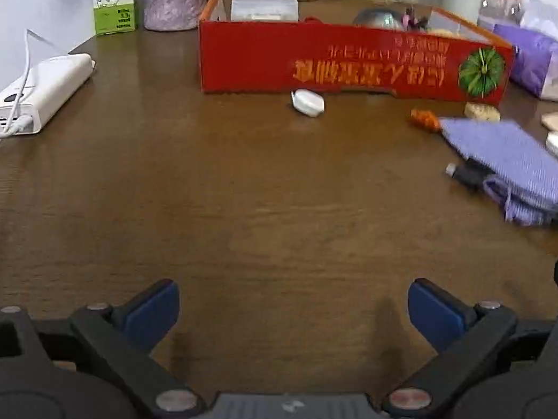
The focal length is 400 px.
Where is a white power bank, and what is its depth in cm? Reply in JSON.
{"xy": [50, 84], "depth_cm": 31.2}
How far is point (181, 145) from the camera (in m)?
0.283
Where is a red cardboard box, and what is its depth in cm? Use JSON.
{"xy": [332, 55], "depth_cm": 35.2}
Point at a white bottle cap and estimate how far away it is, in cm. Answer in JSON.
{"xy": [308, 103], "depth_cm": 32.8}
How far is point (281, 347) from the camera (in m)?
0.154
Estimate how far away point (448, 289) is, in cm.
18.2
